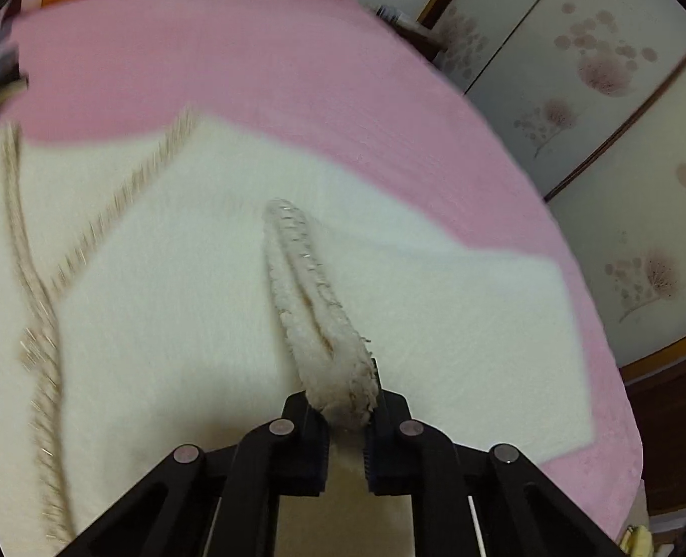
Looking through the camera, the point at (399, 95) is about 40.9 centimeters away.
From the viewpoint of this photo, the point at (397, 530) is 11.3 centimeters away.
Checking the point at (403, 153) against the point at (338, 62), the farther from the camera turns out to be the point at (338, 62).
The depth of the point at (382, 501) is 11.9 centimeters.
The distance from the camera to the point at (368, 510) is 11.5 centimeters.
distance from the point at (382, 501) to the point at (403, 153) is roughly 30.8 centimeters
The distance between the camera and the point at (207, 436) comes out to 11.2 centimeters.
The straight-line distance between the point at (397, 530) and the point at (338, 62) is 54.7 centimeters.
